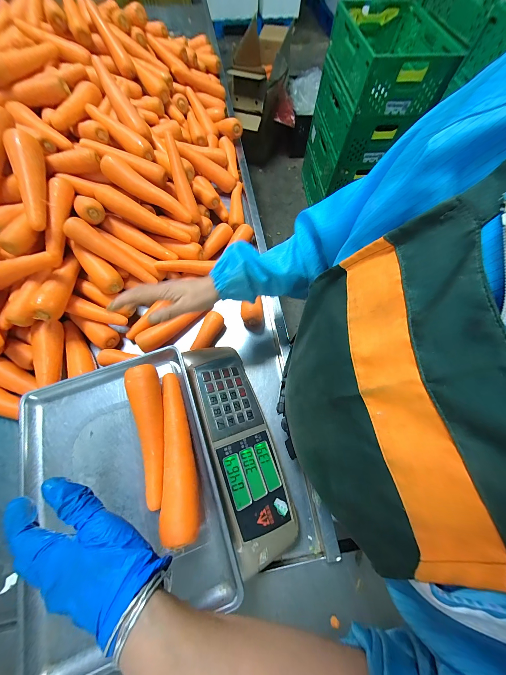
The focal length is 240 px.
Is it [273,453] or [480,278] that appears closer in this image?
[480,278]

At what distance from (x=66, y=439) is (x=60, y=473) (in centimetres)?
4.3

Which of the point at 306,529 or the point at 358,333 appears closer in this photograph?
the point at 358,333

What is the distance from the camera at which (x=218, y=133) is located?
0.775m

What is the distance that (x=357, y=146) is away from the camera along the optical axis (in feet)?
3.873

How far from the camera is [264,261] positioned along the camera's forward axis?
13.96 inches

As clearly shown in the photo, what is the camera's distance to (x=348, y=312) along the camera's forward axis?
21.7 centimetres

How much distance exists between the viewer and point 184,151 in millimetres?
648

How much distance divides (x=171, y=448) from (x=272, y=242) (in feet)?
5.196

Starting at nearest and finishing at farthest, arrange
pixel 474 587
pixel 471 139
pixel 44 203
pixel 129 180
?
1. pixel 474 587
2. pixel 471 139
3. pixel 44 203
4. pixel 129 180

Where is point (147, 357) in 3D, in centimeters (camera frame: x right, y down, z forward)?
(-17.1, 3.2, 38.6)

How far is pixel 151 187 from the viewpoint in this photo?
51.9cm

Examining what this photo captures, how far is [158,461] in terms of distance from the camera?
30.9cm

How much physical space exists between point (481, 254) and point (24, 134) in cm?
71.8

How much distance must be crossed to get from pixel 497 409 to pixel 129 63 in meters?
1.112

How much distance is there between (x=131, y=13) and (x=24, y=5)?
28.5 centimetres

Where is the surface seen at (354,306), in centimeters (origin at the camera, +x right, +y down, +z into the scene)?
(9.1, -2.8, 21.2)

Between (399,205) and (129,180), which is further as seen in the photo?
(129,180)

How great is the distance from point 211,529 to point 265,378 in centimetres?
26.7

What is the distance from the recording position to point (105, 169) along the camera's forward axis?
1.633 ft

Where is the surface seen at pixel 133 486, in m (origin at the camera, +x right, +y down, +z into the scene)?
(-0.164, 0.204, 0.325)

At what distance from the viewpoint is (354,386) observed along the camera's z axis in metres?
0.204

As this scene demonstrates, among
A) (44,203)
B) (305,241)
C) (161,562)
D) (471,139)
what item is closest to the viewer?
(471,139)
